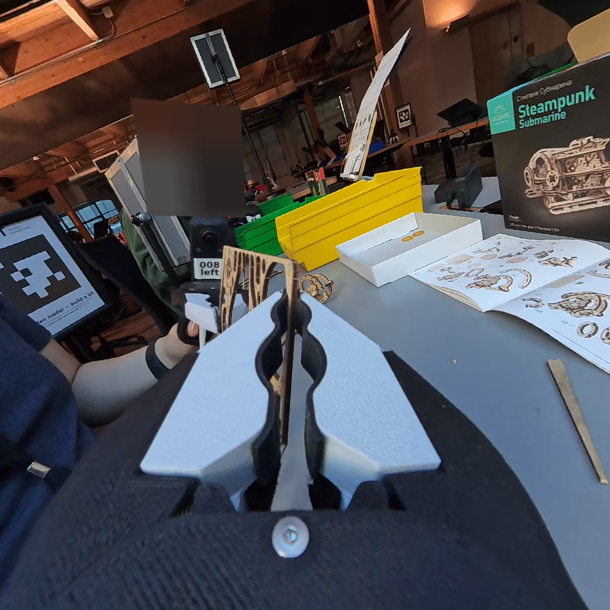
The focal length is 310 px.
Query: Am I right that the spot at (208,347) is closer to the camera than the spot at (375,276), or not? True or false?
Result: True
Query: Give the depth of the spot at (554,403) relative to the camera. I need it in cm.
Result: 20.4
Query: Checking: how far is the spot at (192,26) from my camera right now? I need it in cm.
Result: 423.1
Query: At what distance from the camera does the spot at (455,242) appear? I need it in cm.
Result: 45.6
